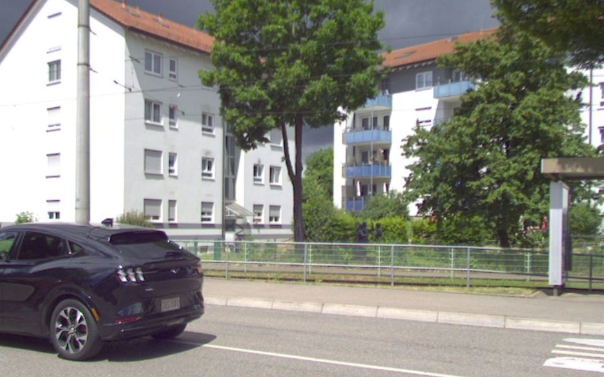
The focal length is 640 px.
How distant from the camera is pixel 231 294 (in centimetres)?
720

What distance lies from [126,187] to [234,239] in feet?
29.4

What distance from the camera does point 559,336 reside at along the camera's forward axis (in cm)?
940

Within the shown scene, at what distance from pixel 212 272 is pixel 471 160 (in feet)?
65.4

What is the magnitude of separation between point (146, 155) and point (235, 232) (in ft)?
31.7

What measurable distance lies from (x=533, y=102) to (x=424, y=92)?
2639 cm

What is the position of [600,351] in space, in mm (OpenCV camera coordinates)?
(3534, 1904, 8073)

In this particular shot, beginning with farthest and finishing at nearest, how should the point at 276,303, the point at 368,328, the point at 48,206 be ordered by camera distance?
the point at 48,206, the point at 276,303, the point at 368,328

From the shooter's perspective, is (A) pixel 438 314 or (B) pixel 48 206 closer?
(A) pixel 438 314

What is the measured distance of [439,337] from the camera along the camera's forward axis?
889 cm

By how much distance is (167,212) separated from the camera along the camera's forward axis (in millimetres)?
36415

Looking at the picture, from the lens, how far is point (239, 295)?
7.24 metres

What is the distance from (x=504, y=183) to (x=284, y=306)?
51.6ft

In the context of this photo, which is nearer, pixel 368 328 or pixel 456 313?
pixel 368 328

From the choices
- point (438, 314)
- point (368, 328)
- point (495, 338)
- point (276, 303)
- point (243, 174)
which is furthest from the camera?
point (243, 174)

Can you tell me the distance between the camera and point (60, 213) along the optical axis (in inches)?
1442

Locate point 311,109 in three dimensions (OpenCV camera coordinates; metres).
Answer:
(0.30, -3.04, 25.94)

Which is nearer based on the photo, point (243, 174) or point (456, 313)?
point (456, 313)

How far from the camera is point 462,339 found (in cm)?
888

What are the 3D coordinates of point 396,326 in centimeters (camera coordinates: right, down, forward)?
(141, 205, 992)

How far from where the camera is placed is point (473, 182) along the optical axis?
26351 millimetres

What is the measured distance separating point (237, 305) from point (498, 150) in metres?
19.7

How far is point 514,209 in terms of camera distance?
25480 mm
